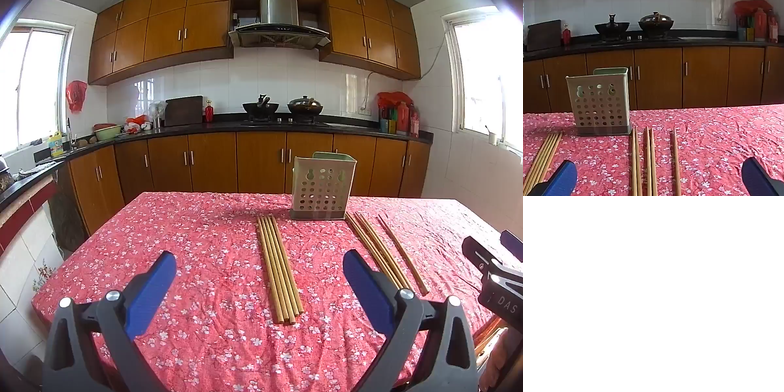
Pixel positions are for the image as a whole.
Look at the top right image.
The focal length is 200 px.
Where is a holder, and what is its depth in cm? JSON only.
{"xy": [599, 105], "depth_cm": 42.2}
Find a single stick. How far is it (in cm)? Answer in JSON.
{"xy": [677, 178], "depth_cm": 30.5}
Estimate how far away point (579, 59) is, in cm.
145.9
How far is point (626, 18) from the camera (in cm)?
192.0
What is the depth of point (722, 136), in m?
0.439
